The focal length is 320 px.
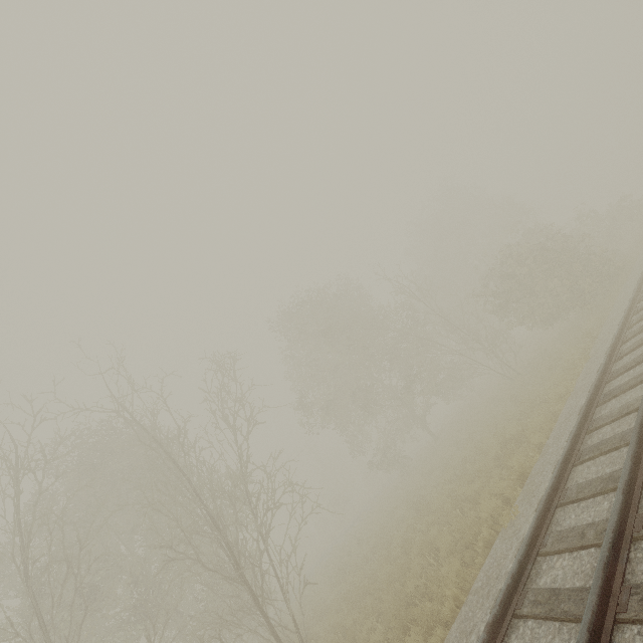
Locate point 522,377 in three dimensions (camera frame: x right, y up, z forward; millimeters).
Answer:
(11131, -3081, 17766)

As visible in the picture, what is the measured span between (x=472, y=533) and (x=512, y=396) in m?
9.81

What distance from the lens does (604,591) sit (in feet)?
11.0

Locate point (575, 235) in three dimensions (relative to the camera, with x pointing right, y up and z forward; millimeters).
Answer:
(20799, 7043, 26359)

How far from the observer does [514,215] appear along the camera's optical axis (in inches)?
1206

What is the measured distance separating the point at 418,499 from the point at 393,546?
11.0ft

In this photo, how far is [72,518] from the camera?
17188 millimetres

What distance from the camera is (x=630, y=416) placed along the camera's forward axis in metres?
5.79

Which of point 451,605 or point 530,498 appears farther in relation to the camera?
point 530,498

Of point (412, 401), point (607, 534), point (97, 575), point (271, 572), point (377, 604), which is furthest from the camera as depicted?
point (271, 572)

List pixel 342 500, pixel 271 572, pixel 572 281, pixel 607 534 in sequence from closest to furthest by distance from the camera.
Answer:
pixel 607 534
pixel 572 281
pixel 342 500
pixel 271 572

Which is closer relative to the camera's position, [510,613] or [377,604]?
[510,613]

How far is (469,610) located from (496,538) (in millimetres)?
2165

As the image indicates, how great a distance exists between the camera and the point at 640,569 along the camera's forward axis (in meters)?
3.40

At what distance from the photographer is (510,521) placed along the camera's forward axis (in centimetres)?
670

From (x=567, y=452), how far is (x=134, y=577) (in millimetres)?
20015

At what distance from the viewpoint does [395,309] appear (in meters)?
24.8

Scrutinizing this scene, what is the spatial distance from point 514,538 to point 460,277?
107 feet

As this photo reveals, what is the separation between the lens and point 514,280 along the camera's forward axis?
1816 cm

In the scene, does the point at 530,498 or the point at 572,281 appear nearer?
the point at 530,498

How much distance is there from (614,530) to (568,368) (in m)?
10.1
